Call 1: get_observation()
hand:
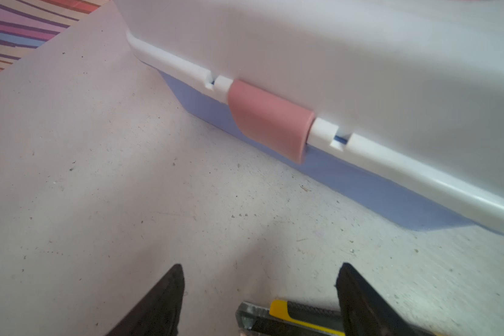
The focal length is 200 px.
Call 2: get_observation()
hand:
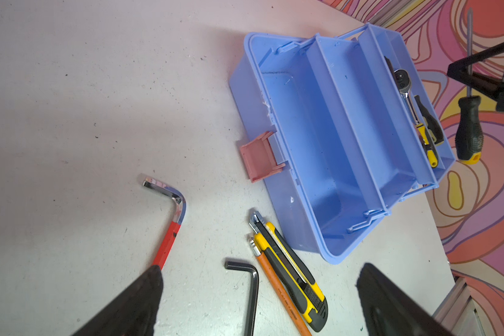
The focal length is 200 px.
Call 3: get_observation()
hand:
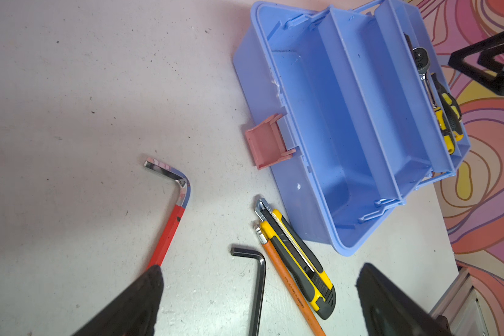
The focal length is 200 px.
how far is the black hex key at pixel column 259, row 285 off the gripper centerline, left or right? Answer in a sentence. The off-center distance of the black hex key at pixel column 259, row 285 from the gripper centerline is 0.2 cm to the right.
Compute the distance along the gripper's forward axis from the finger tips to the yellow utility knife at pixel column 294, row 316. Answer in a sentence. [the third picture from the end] Along where the gripper points, the separation between its tips and the yellow utility knife at pixel column 294, row 316 is 1.3 cm.
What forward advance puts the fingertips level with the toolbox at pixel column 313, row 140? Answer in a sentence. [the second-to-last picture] Looking down the gripper's axis, the fingertips are behind the toolbox at pixel column 313, row 140 by 27.1 cm.
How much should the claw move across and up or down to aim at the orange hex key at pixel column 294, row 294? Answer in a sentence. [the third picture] In the plane at right angles to the fingers, the tool must move to align with the orange hex key at pixel column 294, row 294 by 4.3 cm to the right and 15.3 cm down.
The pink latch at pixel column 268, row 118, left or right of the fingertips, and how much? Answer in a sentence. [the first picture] With respect to the gripper tips, the lateral displacement of the pink latch at pixel column 268, row 118 is 0.6 cm to the right.
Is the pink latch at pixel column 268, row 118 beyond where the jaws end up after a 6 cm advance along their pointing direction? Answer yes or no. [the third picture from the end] No.
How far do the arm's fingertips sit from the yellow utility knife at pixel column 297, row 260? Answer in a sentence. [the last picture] The yellow utility knife at pixel column 297, row 260 is located 17.1 cm from the end effector's fingertips.
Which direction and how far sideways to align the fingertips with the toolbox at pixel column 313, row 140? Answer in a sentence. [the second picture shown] The left/right displacement of the toolbox at pixel column 313, row 140 relative to the tool tip is 9.8 cm to the right.
